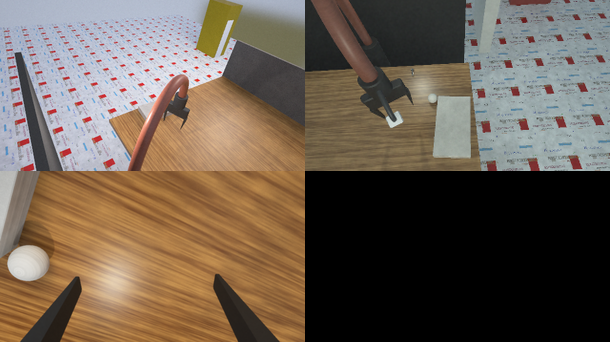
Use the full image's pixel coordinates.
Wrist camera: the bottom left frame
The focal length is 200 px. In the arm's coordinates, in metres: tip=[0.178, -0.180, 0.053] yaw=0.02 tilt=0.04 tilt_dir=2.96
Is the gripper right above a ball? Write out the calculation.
Ball: pixel (28, 262)
Going straight down, the gripper lands at: (149, 239)
Error right in the image: about -0.123 m
Error up in the image: about -0.011 m
Image right, in the arm's axes = (cos(yaw), sin(yaw)) = (cos(0.02), sin(0.02)) = (1.000, 0.020)
Image up, in the arm's axes = (-sin(yaw), cos(yaw)) = (-0.020, 1.000)
Move = error right * image right + error up * image up = -0.123 * (1.000, 0.020) + (-0.011) * (-0.020, 1.000) = (-0.123, -0.013) m
New position = tip + move = (0.178, -0.180) + (-0.123, -0.013) = (0.055, -0.193) m
Length of the move = sqrt((-0.123)^2 + (-0.013)^2) = 0.124 m
Lined up (within 0.02 m)? 0.124 >= 0.02, so no
